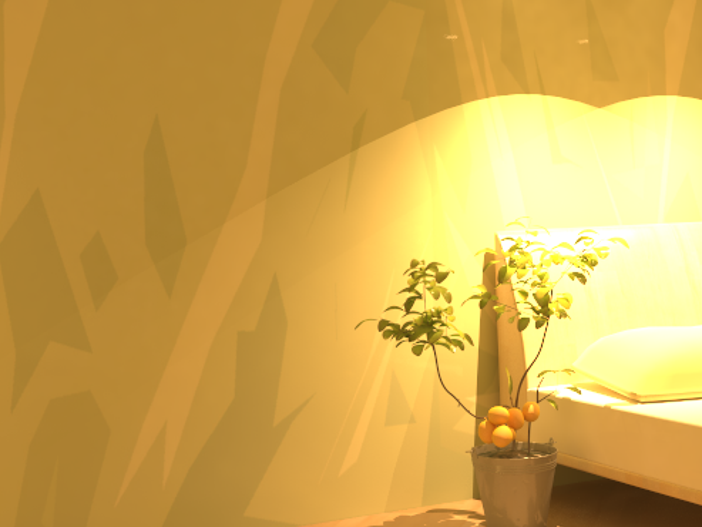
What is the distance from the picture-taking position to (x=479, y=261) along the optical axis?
430 cm

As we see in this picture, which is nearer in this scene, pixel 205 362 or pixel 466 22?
pixel 205 362

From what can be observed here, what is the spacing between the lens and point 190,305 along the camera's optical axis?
385 centimetres

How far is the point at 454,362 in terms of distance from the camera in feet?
14.0

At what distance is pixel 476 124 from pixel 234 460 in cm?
137

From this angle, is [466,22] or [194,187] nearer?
[194,187]

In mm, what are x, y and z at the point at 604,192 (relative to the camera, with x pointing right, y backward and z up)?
(910, -4519, 253)

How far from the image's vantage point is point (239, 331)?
3.92 meters

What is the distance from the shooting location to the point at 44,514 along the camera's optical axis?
3.68 metres

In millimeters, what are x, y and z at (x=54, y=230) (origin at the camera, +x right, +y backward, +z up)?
(-857, -3664, 98)

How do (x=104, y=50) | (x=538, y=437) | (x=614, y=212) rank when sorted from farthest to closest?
(x=614, y=212) → (x=538, y=437) → (x=104, y=50)

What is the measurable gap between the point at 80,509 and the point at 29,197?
3.00 ft

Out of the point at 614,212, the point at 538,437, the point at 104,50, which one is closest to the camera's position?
the point at 104,50

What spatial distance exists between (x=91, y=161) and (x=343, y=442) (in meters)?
1.20

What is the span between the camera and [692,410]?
11.8 feet

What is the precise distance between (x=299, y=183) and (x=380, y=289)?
0.45 metres

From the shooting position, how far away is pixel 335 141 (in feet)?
13.3

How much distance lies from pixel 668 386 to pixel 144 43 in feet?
6.13

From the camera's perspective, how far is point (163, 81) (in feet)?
12.4

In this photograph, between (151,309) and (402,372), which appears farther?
(402,372)

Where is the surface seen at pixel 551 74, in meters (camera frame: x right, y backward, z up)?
(0.71, -4.41, 0.66)

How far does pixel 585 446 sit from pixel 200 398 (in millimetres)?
1176

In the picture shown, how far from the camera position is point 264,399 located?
3.97 metres
